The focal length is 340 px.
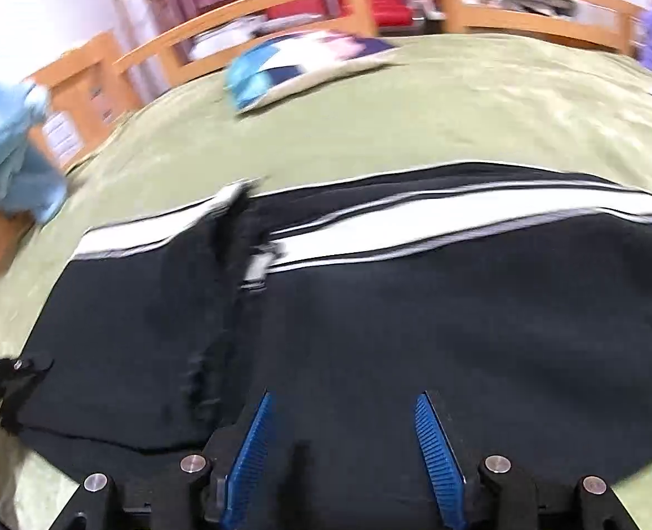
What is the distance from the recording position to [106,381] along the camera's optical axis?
0.214 m

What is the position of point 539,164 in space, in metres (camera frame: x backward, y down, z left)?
(-0.304, -0.116, -0.223)

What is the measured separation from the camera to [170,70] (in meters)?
0.964

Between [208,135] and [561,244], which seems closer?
[561,244]

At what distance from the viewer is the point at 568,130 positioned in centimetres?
34.8

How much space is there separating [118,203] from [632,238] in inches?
25.26

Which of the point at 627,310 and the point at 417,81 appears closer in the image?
the point at 627,310

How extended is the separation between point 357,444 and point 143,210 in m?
0.421

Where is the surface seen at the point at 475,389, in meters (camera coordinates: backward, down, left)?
(-0.156, 0.063, -0.077)

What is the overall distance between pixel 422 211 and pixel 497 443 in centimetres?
15.9

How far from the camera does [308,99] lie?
0.577 meters

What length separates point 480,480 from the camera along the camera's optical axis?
0.205 feet

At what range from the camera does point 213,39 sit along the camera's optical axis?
5.247 ft

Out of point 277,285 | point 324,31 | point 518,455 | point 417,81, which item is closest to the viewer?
point 518,455

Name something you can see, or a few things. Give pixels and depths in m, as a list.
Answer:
- pants (450,332): 0.183 m

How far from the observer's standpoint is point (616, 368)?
0.129 m

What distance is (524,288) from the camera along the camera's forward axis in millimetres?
181

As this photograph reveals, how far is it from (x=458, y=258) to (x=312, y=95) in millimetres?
506
